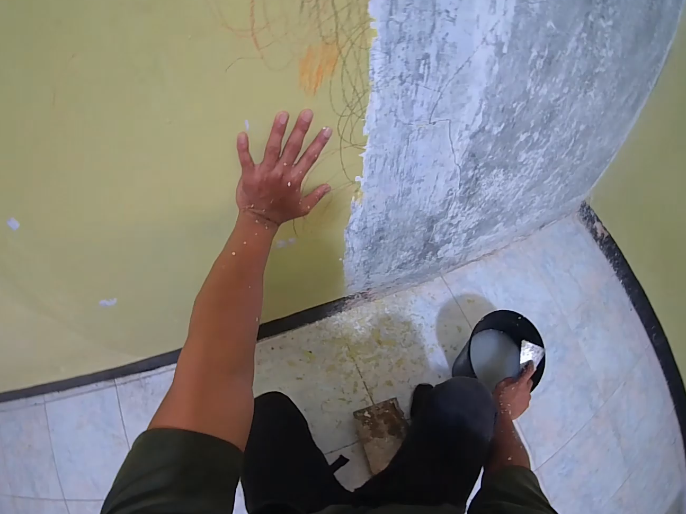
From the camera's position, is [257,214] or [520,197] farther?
[520,197]

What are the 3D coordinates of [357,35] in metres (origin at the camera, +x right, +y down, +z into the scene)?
(0.023, -0.254, 0.310)

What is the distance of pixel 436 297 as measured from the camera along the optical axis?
3.394 feet

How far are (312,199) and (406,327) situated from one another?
0.643m

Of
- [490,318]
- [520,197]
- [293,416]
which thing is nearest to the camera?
[293,416]

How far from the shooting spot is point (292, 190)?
44.2 cm

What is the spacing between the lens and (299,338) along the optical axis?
96.0 cm

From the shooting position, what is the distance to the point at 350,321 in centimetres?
99.4

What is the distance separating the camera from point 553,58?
42.4 cm

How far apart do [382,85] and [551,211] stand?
106.6 centimetres

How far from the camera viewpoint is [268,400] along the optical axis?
65.2 cm

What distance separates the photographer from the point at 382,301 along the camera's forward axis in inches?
40.48

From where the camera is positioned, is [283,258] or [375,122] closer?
[375,122]

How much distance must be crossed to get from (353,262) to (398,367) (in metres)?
0.378

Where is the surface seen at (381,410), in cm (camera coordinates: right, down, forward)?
(11.4, 42.8, 83.2)

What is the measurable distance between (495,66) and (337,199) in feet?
1.174

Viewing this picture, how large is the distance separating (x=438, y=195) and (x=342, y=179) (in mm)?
259

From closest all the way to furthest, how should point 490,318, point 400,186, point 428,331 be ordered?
point 400,186 < point 490,318 < point 428,331

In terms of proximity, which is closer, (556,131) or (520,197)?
(556,131)

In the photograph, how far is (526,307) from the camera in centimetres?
101.3

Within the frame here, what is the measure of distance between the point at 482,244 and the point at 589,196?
0.703 metres

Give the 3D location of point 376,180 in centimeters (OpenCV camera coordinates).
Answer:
(5.9, -13.1, 55.0)

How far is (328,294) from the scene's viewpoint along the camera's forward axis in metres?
0.874
